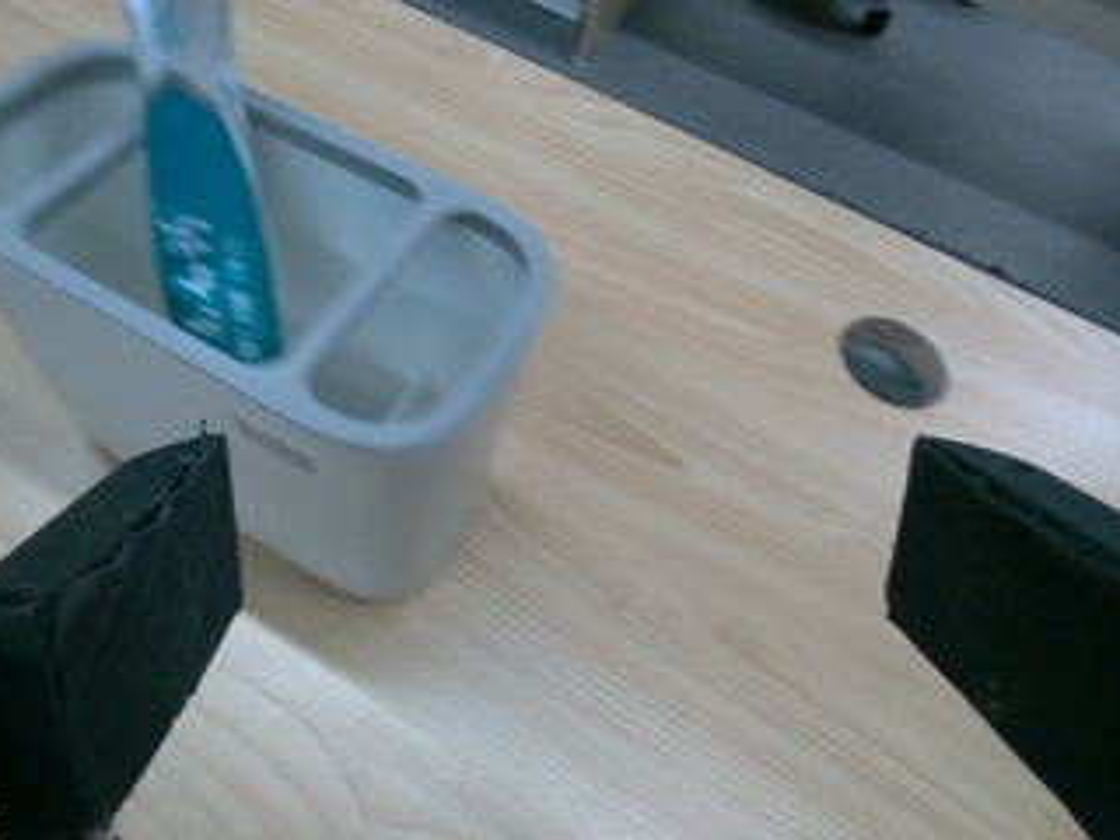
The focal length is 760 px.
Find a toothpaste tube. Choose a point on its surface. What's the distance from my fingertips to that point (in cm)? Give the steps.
Where the fingertips would meet: pixel (559, 463), depth: about 11.2 cm
Toothpaste tube: pixel (197, 145), depth: about 17.8 cm
Ahead = object depth - fingertip depth = 17.8 - 11.2 = 6.6 cm
Right of the fingertips: about -8.0 cm
Down from the fingertips: about -7.1 cm
Total distance = sqrt(ahead^2 + right^2 + down^2) = sqrt(6.6^2 + (-8.0)^2 + (-7.1)^2) = 12.6 cm
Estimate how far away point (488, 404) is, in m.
0.164
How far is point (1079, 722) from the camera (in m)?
0.067
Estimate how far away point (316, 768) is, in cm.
22.1
